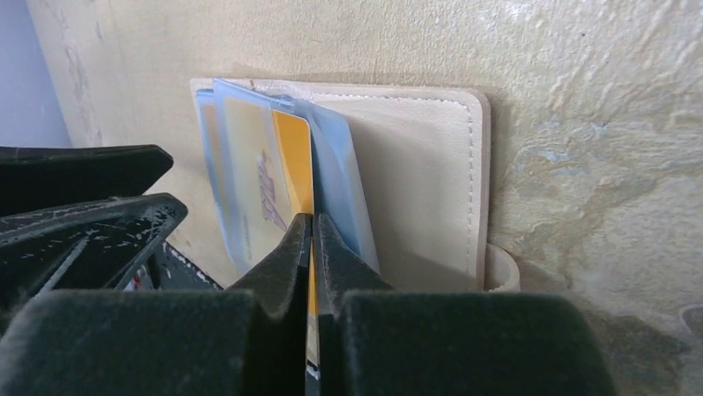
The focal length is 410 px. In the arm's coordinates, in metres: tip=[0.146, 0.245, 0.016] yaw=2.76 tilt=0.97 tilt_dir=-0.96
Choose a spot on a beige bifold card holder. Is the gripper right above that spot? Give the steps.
Beige bifold card holder: at (420, 126)
Where the gripper would land: (331, 212)
Error right in the picture ≈ 0.036 m
Error up in the picture ≈ 0.044 m
Picture right, in the arm's axes = (cos(yaw), sin(yaw)) = (cos(2.76), sin(2.76)) = (-0.928, 0.372)
Picture up, in the arm's axes = (-sin(yaw), cos(yaw)) = (-0.372, -0.928)
Move = error right · picture right + error up · picture up = 0.036 · (-0.928, 0.372) + 0.044 · (-0.372, -0.928) = (-0.050, -0.027) m
Target = tip + move = (0.146, 0.245) + (-0.050, -0.027) = (0.096, 0.218) m
Distance to move = √((-0.050)² + (-0.027)²) = 0.057 m
Lined up (within 0.02 m)? 0.057 ≥ 0.02, so no
